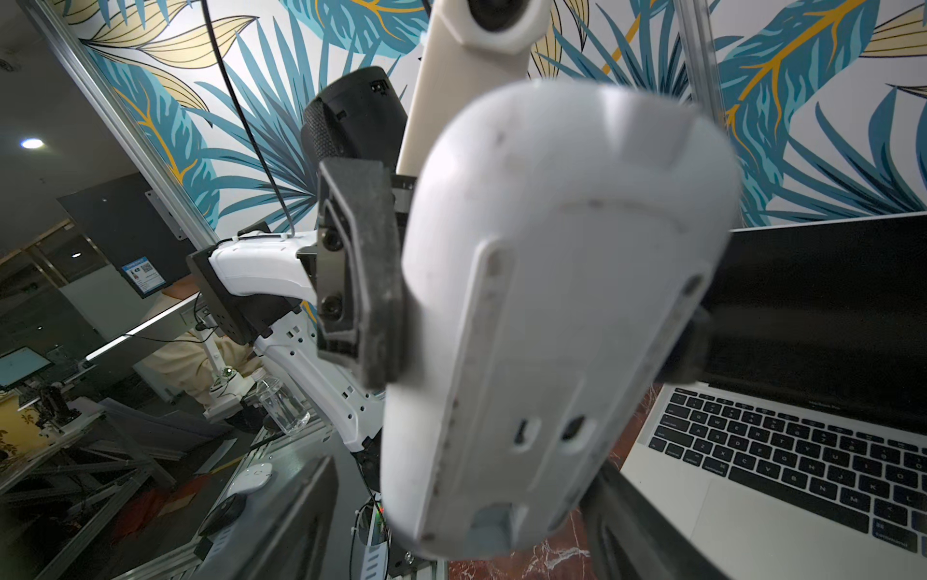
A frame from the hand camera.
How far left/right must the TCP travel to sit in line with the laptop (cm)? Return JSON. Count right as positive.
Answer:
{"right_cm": 33.7}
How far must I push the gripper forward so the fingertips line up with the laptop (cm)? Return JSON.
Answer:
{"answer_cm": 17.1}
